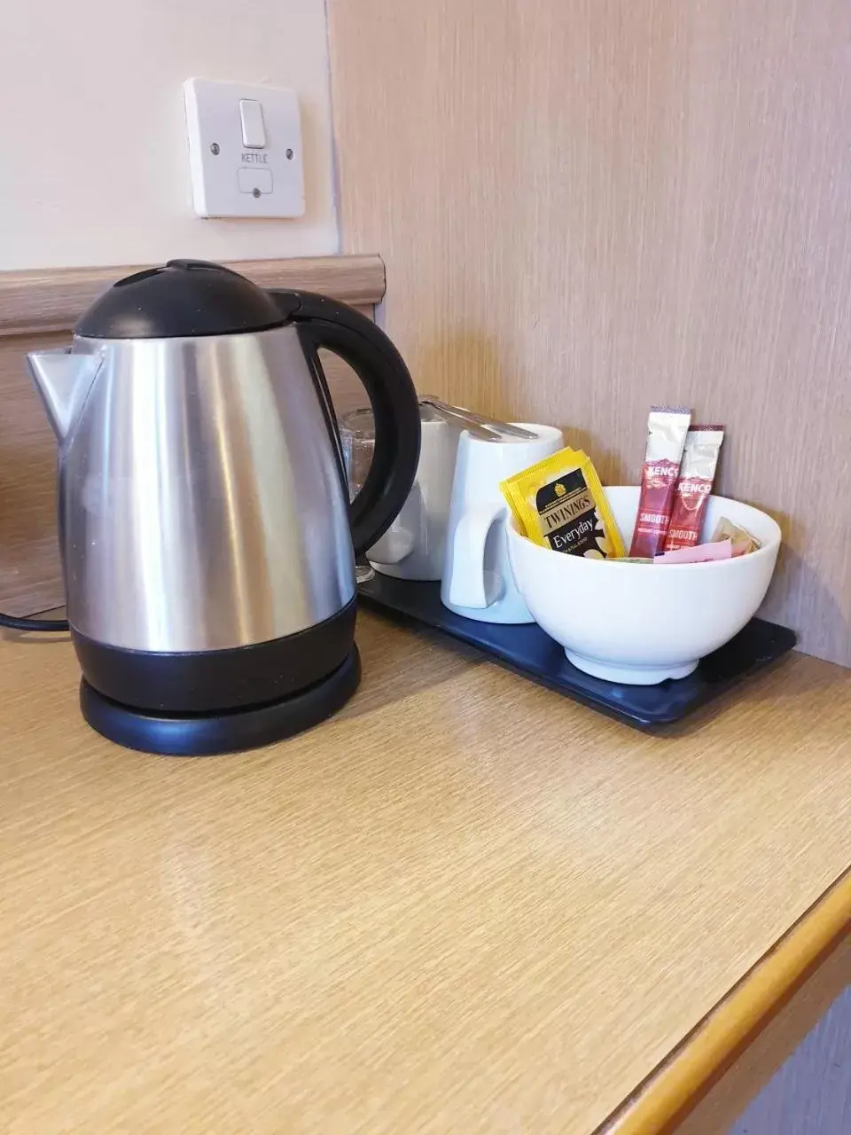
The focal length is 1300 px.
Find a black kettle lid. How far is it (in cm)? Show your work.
Pixel: (181, 303)
Endpoints: (81, 317), (271, 299)
Size in pixels = √((271 − 81)² + (317 − 299)²) = 191 px
Real size ≈ 8.8 cm
Depth = focal length × real size / size in pixels = 1300 × 8.8 / 191 = 59.9 cm
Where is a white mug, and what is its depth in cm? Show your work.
Pixel: (486, 525)
Endpoints: (472, 617), (515, 422)
Size in pixels = √((515 − 472)² + (617 − 422)²) = 200 px
Real size ≈ 11.0 cm
Depth = focal length × real size / size in pixels = 1300 × 11.0 / 200 = 71.5 cm
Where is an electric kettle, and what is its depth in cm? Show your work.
Pixel: (218, 505)
Endpoints: (207, 750), (222, 267)
Size in pixels = √((222 − 207)² + (750 − 267)²) = 483 px
Real size ≈ 22.8 cm
Depth = focal length × real size / size in pixels = 1300 × 22.8 / 483 = 61.4 cm
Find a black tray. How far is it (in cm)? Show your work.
Pixel: (573, 681)
Endpoints: (362, 599), (764, 668)
Size in pixels = √((764 − 362)² + (668 − 599)²) = 408 px
Real size ≈ 21.5 cm
Depth = focal length × real size / size in pixels = 1300 × 21.5 / 408 = 68.5 cm
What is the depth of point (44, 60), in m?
0.73
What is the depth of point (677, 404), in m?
0.72
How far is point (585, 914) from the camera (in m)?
0.53
